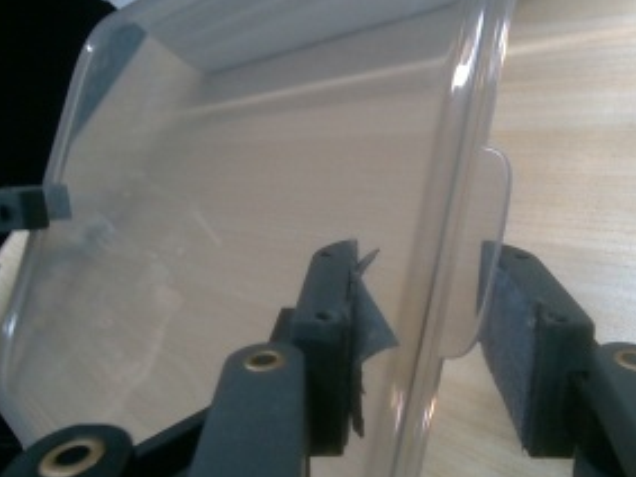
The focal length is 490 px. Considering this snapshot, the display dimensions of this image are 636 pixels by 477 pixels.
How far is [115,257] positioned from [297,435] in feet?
1.038

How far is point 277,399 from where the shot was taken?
62 mm

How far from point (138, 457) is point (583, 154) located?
0.135 m

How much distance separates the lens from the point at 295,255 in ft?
0.740

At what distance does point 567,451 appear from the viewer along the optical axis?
7.0 centimetres

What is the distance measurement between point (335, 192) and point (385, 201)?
0.100 feet

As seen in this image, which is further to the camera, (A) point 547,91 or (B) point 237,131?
(B) point 237,131

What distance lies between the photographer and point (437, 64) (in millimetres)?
208

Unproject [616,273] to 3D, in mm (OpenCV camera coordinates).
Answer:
(75, 9, 115)

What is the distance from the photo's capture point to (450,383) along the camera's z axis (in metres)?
0.119

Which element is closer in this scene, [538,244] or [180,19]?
[538,244]

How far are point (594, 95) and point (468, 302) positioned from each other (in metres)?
0.093

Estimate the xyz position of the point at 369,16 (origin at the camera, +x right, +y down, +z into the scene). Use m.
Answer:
(0.027, -0.113, 0.250)

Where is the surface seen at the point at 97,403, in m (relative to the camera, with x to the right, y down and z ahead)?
(-0.120, 0.091, 0.282)

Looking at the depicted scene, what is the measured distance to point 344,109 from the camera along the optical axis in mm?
242

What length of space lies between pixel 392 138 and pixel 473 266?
121 mm

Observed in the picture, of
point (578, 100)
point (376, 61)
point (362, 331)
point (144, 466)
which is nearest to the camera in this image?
point (144, 466)

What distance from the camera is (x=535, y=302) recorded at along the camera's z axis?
7.2cm

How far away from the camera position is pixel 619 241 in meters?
0.118

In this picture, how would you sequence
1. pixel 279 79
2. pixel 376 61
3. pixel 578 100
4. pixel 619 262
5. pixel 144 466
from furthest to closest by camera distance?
pixel 279 79
pixel 376 61
pixel 578 100
pixel 619 262
pixel 144 466

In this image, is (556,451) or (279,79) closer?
(556,451)

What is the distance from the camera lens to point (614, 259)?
0.117m
